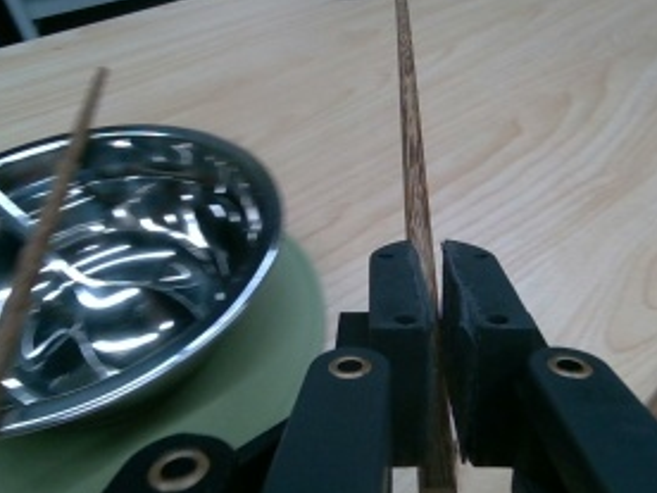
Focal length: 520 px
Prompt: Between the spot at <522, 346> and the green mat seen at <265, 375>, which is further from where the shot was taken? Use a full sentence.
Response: In terms of distance to the camera, between the green mat seen at <265, 375> and the spot at <522, 346> the larger belongs to the green mat seen at <265, 375>.

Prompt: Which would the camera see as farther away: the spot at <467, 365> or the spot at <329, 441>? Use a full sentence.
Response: Measured from the camera, the farther of the spot at <467, 365> and the spot at <329, 441> is the spot at <467, 365>.

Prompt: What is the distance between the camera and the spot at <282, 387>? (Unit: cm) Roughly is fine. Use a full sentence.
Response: Relative to the camera, the spot at <282, 387> sits at a depth of 22 cm.

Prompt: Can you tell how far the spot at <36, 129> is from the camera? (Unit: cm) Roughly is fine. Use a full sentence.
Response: From the look of it, the spot at <36, 129> is 38 cm from the camera.

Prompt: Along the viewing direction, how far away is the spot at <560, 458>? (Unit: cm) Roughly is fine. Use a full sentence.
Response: From the viewpoint of this photo, the spot at <560, 458> is 6 cm away.

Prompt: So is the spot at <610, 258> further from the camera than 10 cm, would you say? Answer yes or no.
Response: Yes

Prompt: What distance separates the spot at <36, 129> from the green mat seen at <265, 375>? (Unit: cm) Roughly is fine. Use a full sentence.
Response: Going straight from the spot at <36, 129> to the green mat seen at <265, 375> covers 27 cm.

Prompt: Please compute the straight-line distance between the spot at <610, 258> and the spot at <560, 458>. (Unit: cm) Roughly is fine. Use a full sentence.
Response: Between the spot at <610, 258> and the spot at <560, 458>, the distance is 24 cm.

